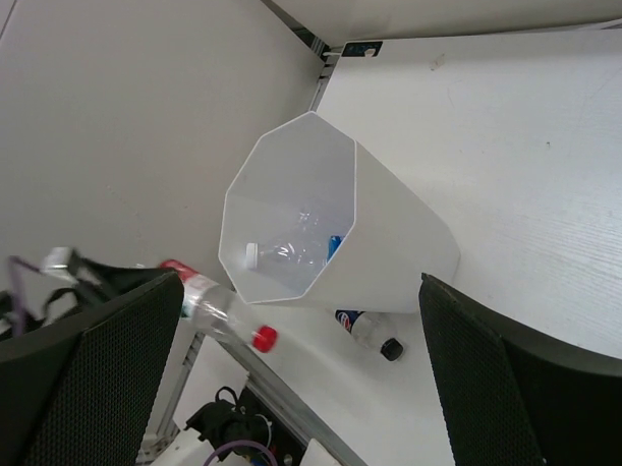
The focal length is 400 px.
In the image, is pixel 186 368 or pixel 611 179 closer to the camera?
pixel 611 179

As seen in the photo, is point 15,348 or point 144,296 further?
point 144,296

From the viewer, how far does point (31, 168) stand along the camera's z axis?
66.4 cm

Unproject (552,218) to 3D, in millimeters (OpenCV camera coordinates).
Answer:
(312, -19, 507)

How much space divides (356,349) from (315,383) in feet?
0.350

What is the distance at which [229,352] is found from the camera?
878 mm

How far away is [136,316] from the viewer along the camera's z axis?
0.114 m

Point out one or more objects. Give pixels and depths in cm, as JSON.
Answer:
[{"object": "blue-labelled bottle", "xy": [296, 249], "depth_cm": 54.6}, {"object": "bin", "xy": [398, 231], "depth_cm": 42.9}]

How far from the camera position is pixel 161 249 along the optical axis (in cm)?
85.4

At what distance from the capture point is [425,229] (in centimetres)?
48.9

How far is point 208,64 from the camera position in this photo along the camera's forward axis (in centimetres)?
80.7

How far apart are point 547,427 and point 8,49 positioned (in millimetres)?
795

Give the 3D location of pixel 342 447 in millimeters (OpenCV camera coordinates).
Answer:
(50, 341, 626)

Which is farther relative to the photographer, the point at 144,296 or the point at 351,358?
the point at 351,358

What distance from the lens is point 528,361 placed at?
7.3 cm

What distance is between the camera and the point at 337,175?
516mm

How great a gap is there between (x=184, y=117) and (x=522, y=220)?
2.112 feet

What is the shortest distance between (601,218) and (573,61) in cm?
23.1
